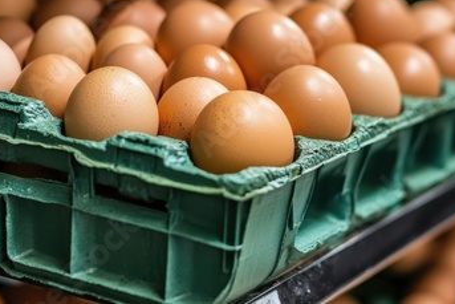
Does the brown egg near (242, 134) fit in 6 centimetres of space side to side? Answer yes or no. yes
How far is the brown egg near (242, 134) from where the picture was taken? 67.3 centimetres
